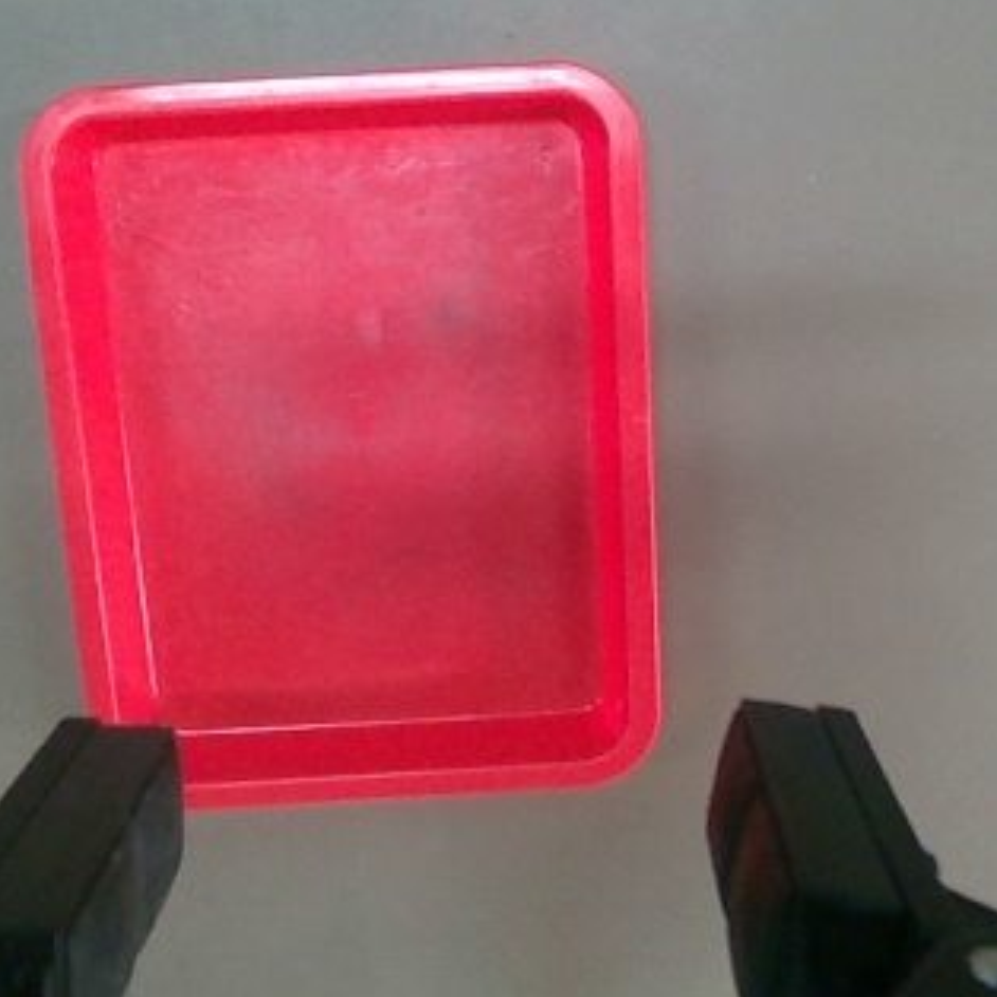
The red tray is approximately two hundred sixty-four millimetres in width.
